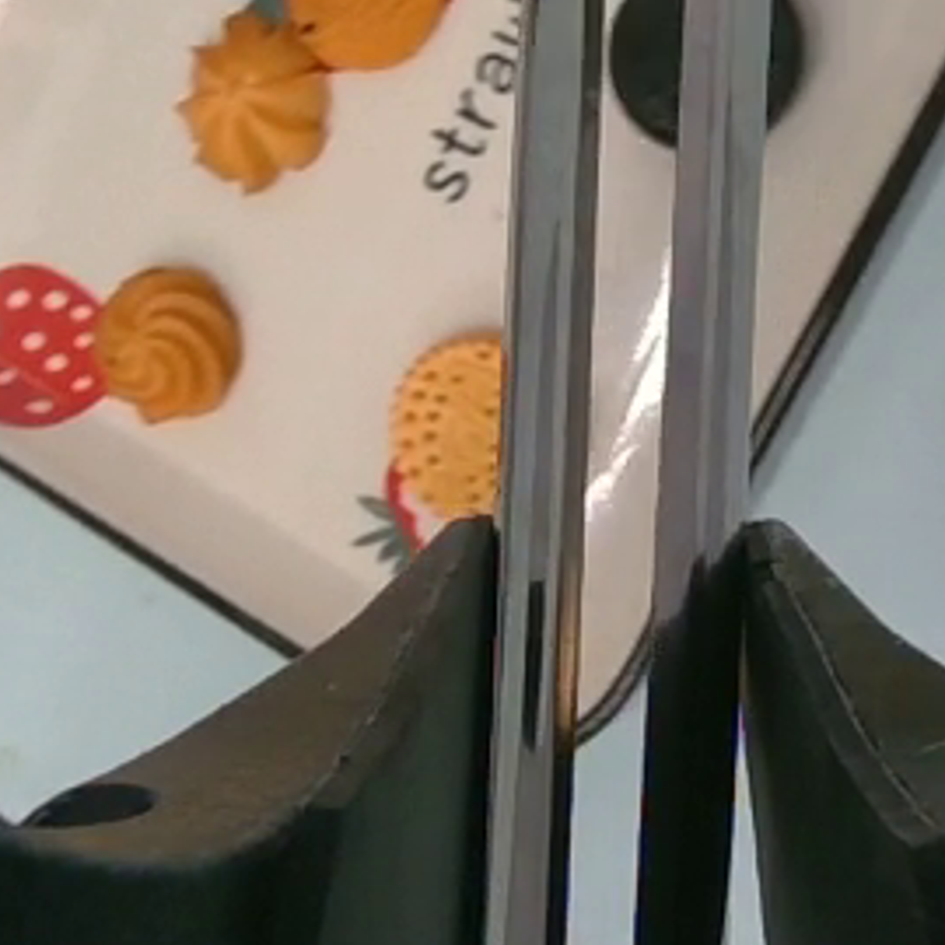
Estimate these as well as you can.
<question>Ignore everything else; how wide is the orange swirl cookie at <173, 348>, in centimeters? Roughly is fine. Answer in JSON.</question>
<answer>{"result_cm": 4}</answer>
